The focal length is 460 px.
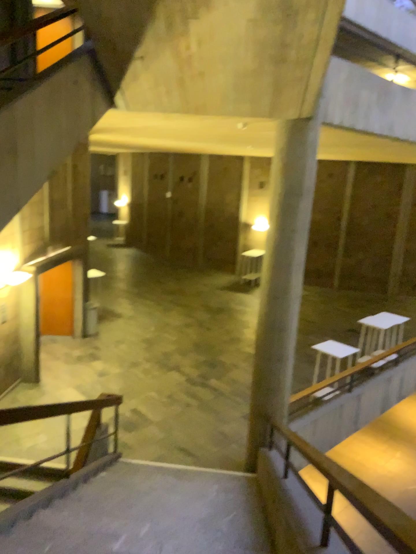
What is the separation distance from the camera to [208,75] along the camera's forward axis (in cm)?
482

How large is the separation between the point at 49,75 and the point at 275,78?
217 cm

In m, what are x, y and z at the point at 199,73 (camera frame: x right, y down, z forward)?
(-0.08, -2.04, 4.80)

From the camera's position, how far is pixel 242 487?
4.90m

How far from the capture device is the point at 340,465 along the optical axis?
2096mm

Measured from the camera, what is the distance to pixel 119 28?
4219mm

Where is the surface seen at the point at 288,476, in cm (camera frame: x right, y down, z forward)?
(62, 158, 357)

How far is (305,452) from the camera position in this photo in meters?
2.62

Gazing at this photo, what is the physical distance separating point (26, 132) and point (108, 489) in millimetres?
3245

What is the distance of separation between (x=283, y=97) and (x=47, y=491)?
4380 millimetres

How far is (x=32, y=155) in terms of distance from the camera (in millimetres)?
3707

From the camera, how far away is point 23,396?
4.20 meters

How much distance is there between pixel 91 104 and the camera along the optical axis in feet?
15.6

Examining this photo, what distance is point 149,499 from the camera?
426 cm

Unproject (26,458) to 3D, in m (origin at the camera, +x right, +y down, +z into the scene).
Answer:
(-1.48, 1.53, 3.79)

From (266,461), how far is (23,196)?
320cm
